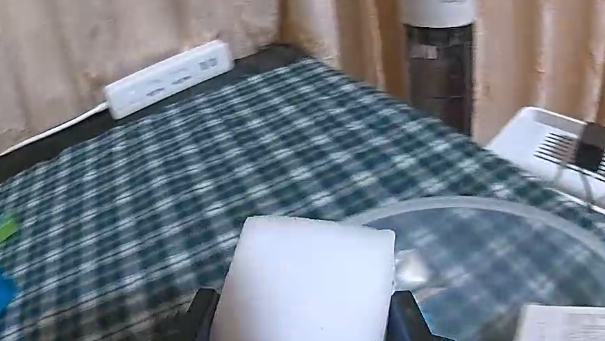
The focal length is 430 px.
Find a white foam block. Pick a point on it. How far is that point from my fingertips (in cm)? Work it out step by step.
Where the fingertips would meet: pixel (305, 306), depth ≈ 12.9 cm
White foam block: pixel (299, 323), depth ≈ 10.6 cm
Ahead = object depth − fingertip depth = 10.6 − 12.9 = -2.3 cm
Right of the fingertips ≈ -0.2 cm
Down from the fingertips ≈ -0.2 cm
Straight-line distance = √(ahead² + right² + down²) = √((-2.3)² + (-0.2)² + (-0.2)²) = 2.3 cm
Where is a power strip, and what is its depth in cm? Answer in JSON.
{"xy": [164, 79], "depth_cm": 55.6}
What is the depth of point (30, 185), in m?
0.445
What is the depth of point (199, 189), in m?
0.365
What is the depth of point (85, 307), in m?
0.273
